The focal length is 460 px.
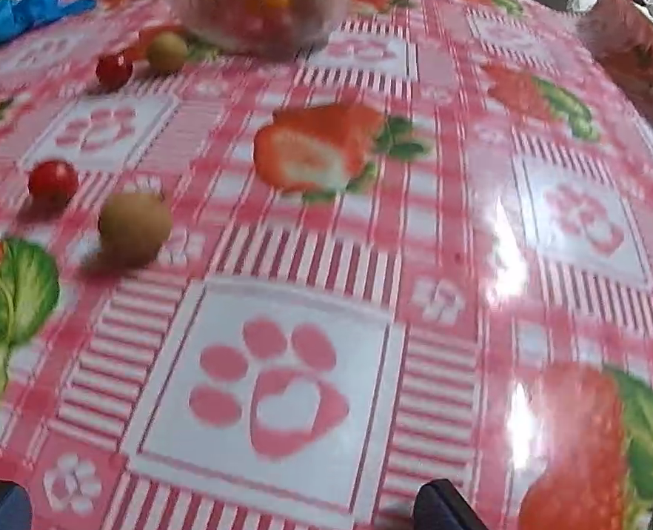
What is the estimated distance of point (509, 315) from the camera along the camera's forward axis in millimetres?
158

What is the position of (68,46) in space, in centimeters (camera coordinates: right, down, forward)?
(-19.6, -19.5, 30.5)

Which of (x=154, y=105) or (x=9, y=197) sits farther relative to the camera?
(x=154, y=105)

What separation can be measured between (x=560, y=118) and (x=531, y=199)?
10.9cm

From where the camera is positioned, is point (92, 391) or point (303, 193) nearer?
point (92, 391)

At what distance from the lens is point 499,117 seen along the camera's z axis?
0.250 metres

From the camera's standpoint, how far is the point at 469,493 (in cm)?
11.6

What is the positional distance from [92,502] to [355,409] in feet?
0.270

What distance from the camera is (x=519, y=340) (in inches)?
5.98

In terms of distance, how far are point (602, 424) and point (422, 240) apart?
0.096 m

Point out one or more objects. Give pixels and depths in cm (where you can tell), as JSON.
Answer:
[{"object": "kiwi-like brown fruit", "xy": [134, 228], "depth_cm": 14.8}, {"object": "clear bowl", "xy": [258, 9]}]

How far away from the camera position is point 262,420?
125 mm

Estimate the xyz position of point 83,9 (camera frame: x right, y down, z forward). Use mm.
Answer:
(-221, -277, 367)

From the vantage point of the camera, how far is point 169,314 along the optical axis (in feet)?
0.477

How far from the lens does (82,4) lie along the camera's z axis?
0.370 metres

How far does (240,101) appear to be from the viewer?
0.771ft

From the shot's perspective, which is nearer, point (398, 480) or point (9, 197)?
point (398, 480)

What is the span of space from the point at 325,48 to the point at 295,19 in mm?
38
